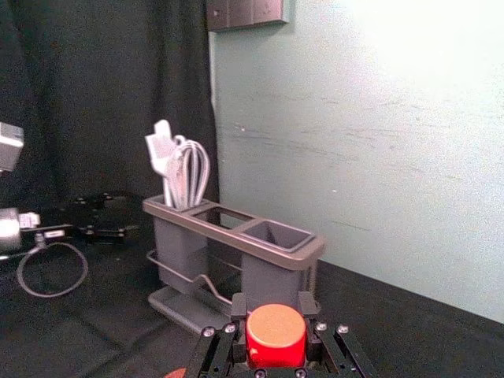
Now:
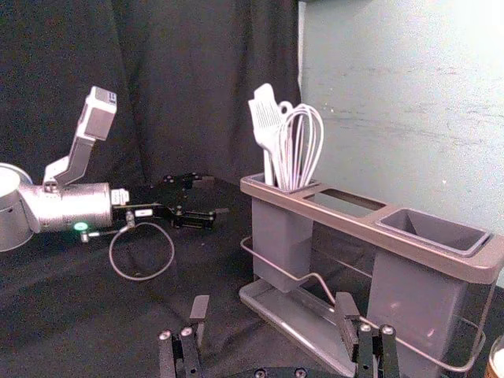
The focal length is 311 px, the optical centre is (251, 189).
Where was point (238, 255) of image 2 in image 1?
[151, 266]
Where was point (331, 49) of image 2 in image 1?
[239, 75]
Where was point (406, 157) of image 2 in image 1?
[304, 171]
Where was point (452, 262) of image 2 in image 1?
[280, 257]
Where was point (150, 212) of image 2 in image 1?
[61, 232]
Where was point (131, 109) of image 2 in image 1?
[41, 128]
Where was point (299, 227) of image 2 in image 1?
[194, 239]
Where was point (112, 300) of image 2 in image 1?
[22, 320]
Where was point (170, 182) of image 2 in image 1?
[81, 203]
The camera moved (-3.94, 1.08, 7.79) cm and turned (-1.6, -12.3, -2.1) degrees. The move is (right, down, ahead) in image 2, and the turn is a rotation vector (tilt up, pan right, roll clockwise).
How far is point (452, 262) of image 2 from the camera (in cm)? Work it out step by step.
Match in image 1: (280, 257)
Lens distortion: small
Corrected for the turn = (280, 257) rotated by (1.6, 12.3, 2.1) degrees = (347, 253)
Parallax in x = 347 − 452 = -105 px
Pixels from centre = 347 − 251 = 96 px
Depth = (focal length × move right − pixels from centre × move ahead) / parallax = (311 × (-3.94) − 96 × 7.79) / (-105) = (-1225.34 − 747.84) / (-105) = -1973.18 / (-105) = 18.8 cm
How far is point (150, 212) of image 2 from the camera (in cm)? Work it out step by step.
Match in image 1: (61, 232)
Lens distortion: small
Corrected for the turn = (61, 232) rotated by (1.6, 12.3, 2.1) degrees = (142, 214)
Parallax in x = 142 − 150 = -8 px, too small to triangulate
Depth ≈ 40.5 cm
